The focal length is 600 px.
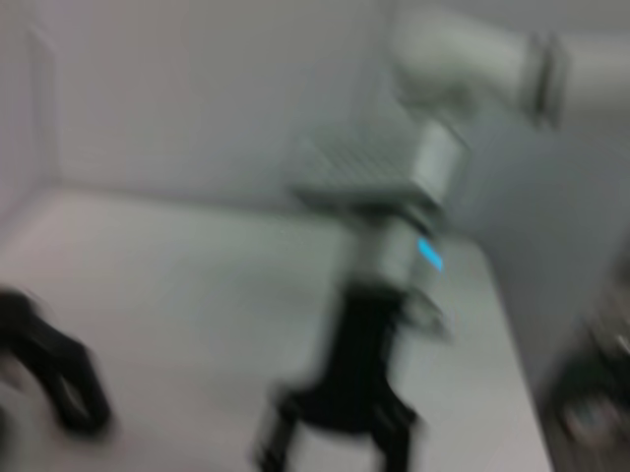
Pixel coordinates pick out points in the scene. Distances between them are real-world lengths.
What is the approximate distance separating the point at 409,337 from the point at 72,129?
0.481m

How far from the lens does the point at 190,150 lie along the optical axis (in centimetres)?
76.5

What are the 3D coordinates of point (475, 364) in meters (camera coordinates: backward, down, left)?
(-0.600, 0.125, -0.167)

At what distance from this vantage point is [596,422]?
59.58 inches

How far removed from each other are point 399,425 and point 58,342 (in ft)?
0.770

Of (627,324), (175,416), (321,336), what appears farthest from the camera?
(627,324)

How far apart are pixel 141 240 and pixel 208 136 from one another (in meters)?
0.155

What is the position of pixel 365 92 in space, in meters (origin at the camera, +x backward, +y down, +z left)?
(-0.719, -0.176, -0.068)

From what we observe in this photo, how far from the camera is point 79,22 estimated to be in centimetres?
67.8

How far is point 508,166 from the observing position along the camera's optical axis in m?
0.750

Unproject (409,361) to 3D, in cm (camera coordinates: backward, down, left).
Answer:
(-59.1, 12.0, -9.9)

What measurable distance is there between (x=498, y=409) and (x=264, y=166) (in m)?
0.407

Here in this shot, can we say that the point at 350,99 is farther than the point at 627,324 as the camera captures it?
No

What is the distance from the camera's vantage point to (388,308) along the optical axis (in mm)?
354

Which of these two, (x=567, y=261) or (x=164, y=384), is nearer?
(x=164, y=384)

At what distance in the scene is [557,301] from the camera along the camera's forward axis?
861mm

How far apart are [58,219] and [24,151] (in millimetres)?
87

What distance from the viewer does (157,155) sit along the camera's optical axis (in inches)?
30.31

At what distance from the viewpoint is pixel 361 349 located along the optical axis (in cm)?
35.0

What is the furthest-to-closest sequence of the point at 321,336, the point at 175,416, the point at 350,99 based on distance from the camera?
the point at 350,99, the point at 321,336, the point at 175,416

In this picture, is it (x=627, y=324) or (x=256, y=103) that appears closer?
(x=256, y=103)

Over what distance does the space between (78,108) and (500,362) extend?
0.566 meters

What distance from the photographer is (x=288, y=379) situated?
552 mm
